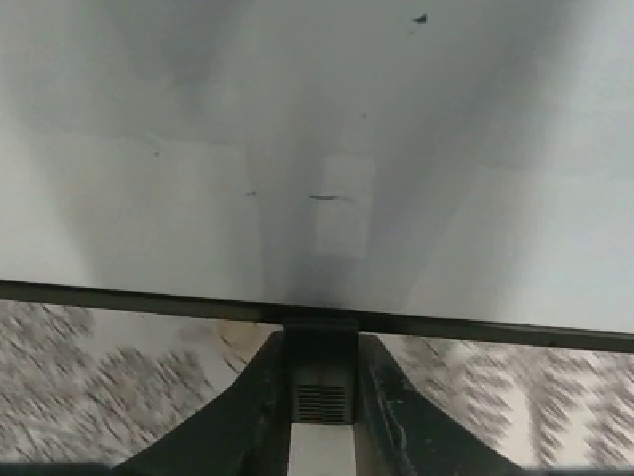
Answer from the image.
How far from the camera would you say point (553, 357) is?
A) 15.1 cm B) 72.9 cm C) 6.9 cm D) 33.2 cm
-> A
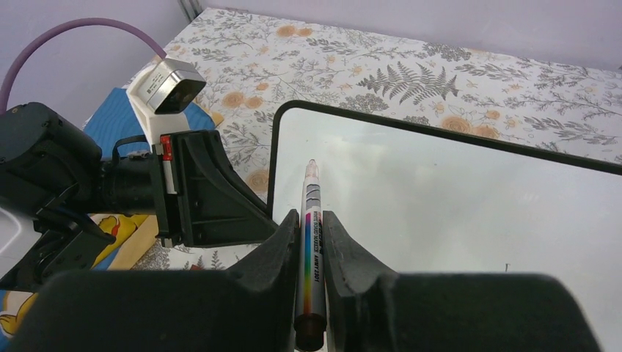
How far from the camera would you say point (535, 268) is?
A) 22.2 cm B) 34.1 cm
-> A
